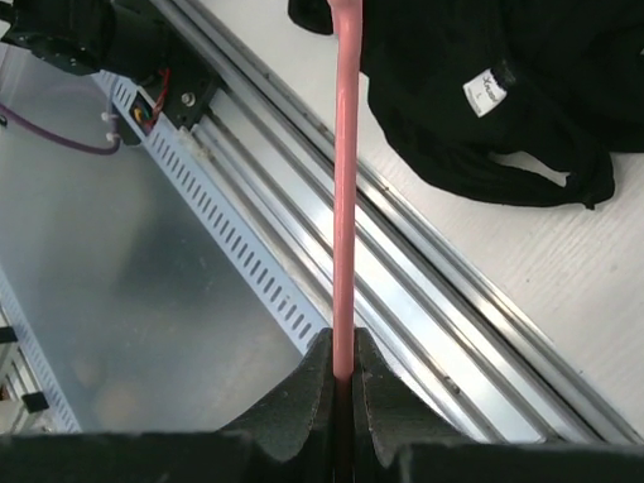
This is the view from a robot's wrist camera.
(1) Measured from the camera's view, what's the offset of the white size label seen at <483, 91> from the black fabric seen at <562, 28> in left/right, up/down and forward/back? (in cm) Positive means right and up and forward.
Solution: [-4.0, -3.0, 0.9]
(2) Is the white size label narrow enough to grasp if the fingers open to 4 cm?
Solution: Yep
